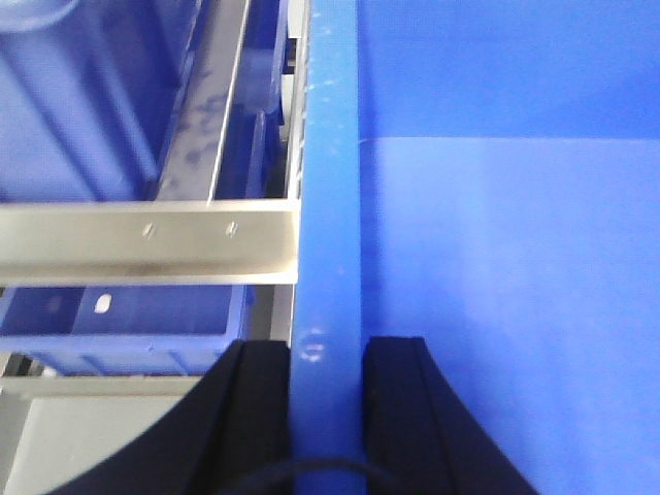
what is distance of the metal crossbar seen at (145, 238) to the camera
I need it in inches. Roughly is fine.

14

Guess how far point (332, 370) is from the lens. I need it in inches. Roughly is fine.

4

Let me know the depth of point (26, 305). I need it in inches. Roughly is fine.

30

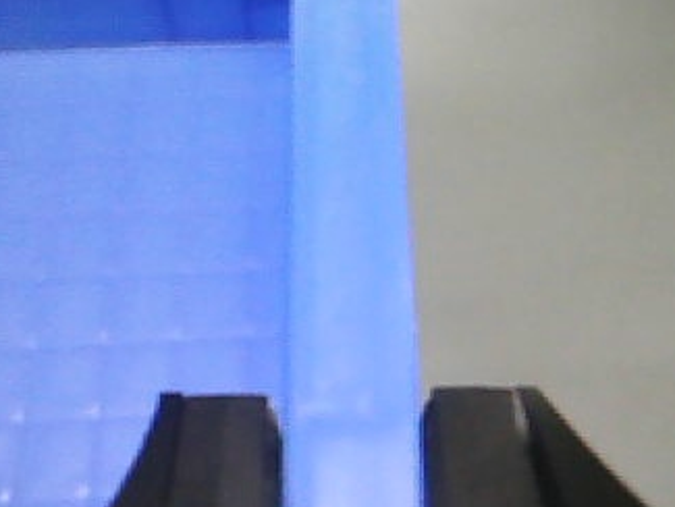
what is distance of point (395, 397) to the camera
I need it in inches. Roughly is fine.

5

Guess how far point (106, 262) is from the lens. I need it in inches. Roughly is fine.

12

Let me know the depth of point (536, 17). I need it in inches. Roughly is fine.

65

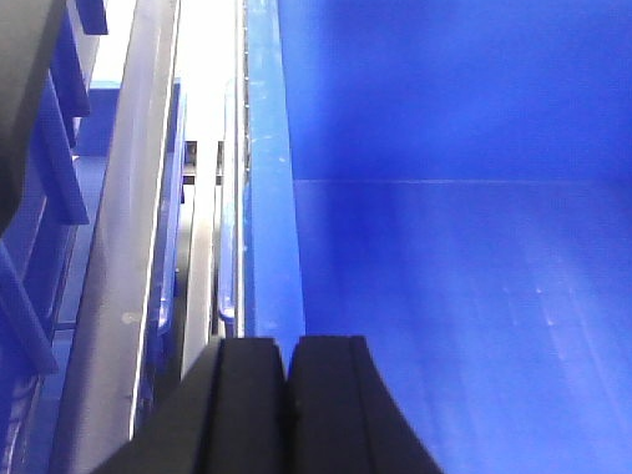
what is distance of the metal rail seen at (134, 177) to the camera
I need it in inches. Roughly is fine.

15

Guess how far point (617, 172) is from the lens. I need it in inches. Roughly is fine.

19

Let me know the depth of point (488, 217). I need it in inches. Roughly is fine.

17

